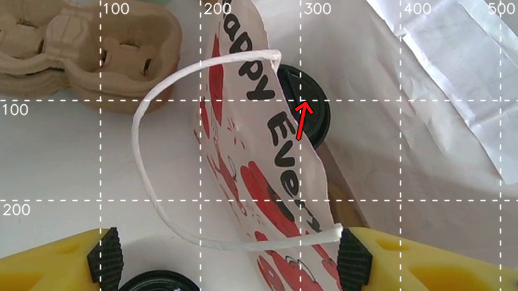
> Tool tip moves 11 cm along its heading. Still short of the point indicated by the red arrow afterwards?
Yes.
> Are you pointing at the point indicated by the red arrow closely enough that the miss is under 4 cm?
No.
